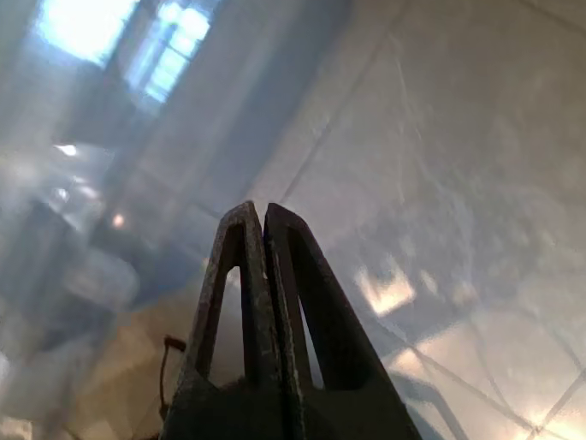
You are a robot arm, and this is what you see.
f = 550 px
farther from camera: point 8,58 or point 33,230?
Point 33,230

Check: point 11,168 nearer than 80 centimeters to camera?
Yes

If I'm looking through this camera, how far away is point 4,151? Roughly is fine.
35 centimeters

Tell me the distance between the camera and point 85,98. Roughly is fine.
39 centimeters

Point 85,98 from point 4,151, distance? Roughly is fine.
7 centimeters

